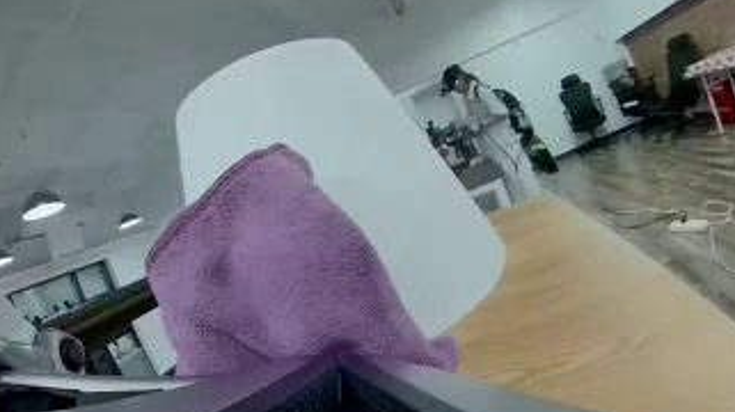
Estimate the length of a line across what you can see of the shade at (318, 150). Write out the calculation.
Real size ≈ 20.1 cm
Edge pixels: (200, 84), (502, 254)
Size in pixels = √((502 − 200)² + (254 − 84)²) = 347 px
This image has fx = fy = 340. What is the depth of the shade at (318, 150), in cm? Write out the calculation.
Depth = focal length × real size / size in pixels = 340 × 20.1 / 347 = 19.7 cm
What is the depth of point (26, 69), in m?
3.040
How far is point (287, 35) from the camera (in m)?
5.372
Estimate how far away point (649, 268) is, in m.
0.386
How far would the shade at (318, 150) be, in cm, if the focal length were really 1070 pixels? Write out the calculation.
Depth = focal length × real size / size in pixels = 1070 × 20.1 / 347 = 62.0 cm
